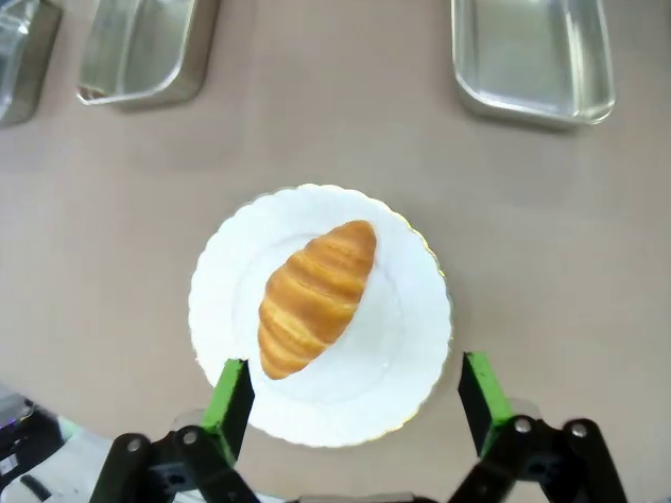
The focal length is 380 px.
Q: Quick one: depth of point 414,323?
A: ~0.292 m
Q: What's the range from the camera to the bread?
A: ~0.264 m
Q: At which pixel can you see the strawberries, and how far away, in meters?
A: I can't find the strawberries in this picture.
